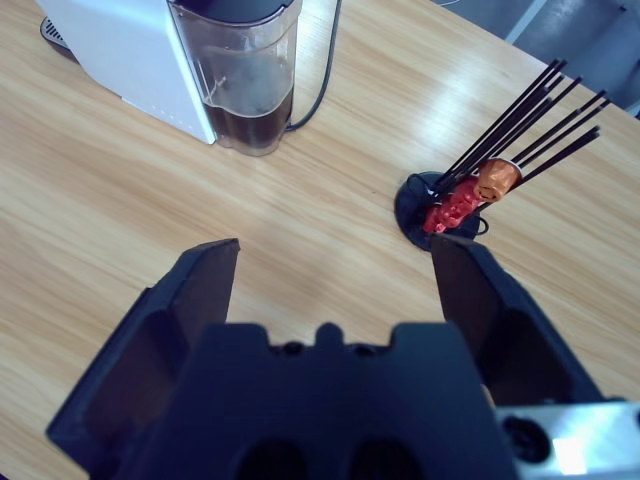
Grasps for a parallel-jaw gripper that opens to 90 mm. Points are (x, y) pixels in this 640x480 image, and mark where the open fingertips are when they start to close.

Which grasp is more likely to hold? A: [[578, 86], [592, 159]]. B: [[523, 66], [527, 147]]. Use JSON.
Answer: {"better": "B", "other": "misses"}

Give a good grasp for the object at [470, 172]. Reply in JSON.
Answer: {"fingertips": [[526, 78], [561, 168]]}

